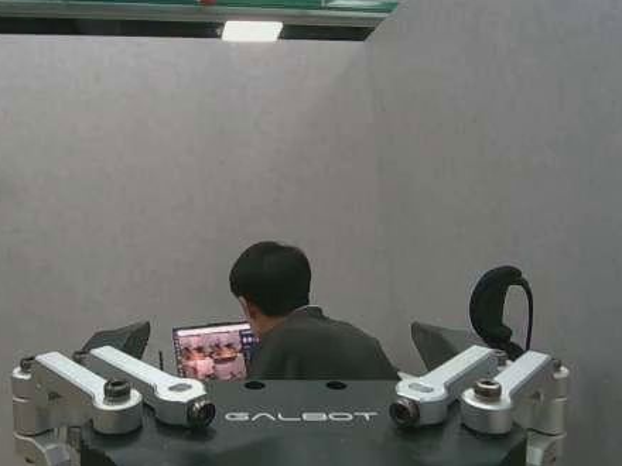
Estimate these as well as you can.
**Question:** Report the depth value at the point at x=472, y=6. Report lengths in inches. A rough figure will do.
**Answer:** 69 in.

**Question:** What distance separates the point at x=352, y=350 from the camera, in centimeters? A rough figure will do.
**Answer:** 122 cm.

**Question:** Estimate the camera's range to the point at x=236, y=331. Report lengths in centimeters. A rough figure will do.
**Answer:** 202 cm.

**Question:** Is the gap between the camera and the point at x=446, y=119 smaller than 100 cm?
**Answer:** Nope.

